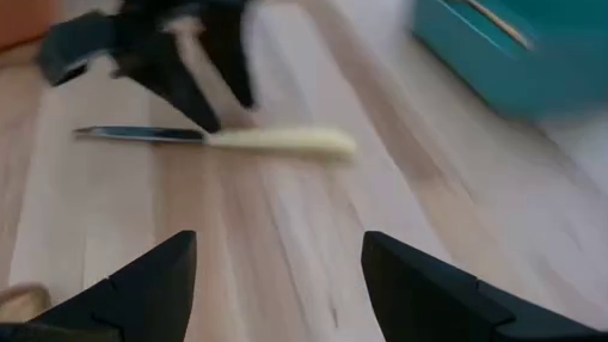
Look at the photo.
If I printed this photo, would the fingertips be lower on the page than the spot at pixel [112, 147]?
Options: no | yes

yes

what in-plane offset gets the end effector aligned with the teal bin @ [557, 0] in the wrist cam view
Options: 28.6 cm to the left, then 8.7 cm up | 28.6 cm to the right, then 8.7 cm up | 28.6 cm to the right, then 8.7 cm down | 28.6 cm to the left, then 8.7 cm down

28.6 cm to the right, then 8.7 cm up

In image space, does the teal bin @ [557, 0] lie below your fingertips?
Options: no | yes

no

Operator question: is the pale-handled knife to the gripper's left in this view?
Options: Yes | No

No

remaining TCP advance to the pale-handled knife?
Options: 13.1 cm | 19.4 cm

19.4 cm

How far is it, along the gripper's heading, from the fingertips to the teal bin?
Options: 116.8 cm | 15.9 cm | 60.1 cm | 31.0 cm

31.0 cm

